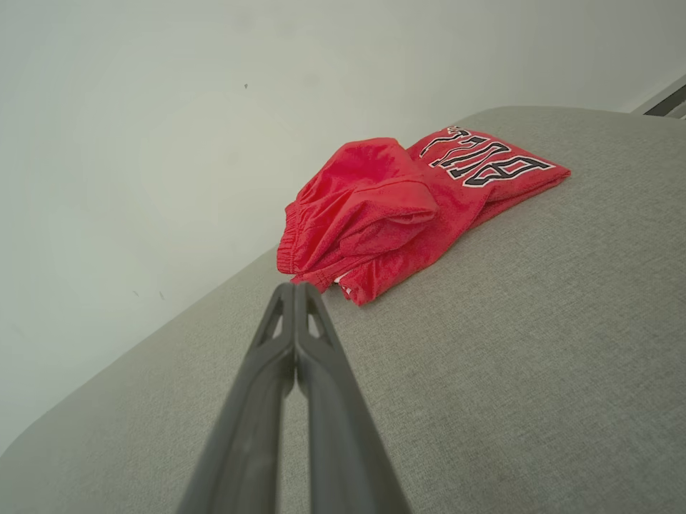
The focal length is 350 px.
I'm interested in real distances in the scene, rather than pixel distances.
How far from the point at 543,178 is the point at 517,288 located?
4.12 inches

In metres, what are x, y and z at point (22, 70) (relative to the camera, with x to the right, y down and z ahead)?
(-0.471, -0.279, 0.481)

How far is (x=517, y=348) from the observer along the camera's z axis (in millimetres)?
210

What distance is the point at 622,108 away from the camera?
0.746 m

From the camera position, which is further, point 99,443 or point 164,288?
point 164,288

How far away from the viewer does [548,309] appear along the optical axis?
218 millimetres

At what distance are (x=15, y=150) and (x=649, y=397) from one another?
78.2 centimetres

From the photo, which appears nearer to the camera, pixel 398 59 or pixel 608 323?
pixel 608 323

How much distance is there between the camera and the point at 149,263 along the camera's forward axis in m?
0.630

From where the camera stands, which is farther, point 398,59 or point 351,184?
point 398,59

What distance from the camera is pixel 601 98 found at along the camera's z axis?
28.55 inches

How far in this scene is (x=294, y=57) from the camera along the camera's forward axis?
0.567 m

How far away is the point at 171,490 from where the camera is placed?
0.869ft

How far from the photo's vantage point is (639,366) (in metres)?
0.174

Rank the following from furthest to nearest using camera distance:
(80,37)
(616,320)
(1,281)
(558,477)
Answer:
(1,281) → (80,37) → (616,320) → (558,477)

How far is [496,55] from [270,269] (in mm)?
530

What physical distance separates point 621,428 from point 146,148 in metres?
0.655

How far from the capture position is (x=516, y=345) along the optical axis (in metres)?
0.212

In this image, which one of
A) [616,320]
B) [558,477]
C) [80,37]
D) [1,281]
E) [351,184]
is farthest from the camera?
[1,281]

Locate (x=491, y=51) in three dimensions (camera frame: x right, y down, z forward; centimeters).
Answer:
(24.6, -34.2, 63.2)

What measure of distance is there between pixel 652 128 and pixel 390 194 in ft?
0.680

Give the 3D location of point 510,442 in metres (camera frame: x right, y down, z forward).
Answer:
(0.085, 0.094, 0.178)

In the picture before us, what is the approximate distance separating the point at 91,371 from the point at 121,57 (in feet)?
1.980
